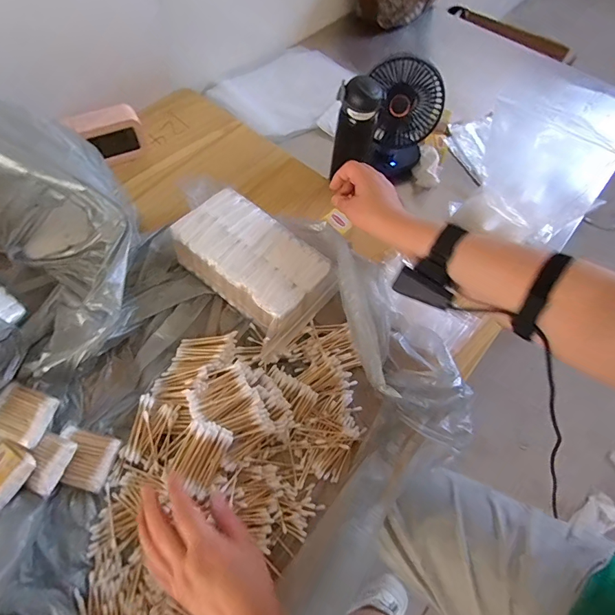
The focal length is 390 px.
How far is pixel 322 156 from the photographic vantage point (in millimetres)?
856

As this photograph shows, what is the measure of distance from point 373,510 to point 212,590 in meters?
0.196

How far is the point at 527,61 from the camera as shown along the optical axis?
3.797 ft

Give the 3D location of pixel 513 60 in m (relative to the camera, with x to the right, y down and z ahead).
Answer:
(0.613, -0.734, 1.168)

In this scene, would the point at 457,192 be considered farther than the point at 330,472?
Yes

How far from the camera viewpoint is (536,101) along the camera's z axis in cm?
114.8

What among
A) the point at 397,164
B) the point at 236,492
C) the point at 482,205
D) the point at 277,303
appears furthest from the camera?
the point at 397,164

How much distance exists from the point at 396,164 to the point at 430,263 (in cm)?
41.9

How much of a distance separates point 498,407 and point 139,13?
1211mm

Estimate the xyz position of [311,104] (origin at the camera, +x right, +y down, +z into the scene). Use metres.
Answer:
(0.008, -0.460, 0.891)

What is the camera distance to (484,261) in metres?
0.445

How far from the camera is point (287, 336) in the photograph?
541 millimetres

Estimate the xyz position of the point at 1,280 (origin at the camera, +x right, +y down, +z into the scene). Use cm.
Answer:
(-40.7, -3.6, 52.2)

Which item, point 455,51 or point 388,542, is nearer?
point 388,542

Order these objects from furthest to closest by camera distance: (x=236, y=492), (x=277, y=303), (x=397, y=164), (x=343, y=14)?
(x=343, y=14) > (x=397, y=164) > (x=277, y=303) > (x=236, y=492)

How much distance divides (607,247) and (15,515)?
194.0 centimetres

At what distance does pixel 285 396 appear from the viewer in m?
0.495

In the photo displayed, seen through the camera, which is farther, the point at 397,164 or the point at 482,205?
the point at 397,164

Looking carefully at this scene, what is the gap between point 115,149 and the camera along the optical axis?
68.5cm

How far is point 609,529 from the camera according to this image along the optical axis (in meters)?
0.931

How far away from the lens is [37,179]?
0.487m

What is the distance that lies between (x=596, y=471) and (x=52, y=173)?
134.1cm

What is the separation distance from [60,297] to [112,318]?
0.269 ft
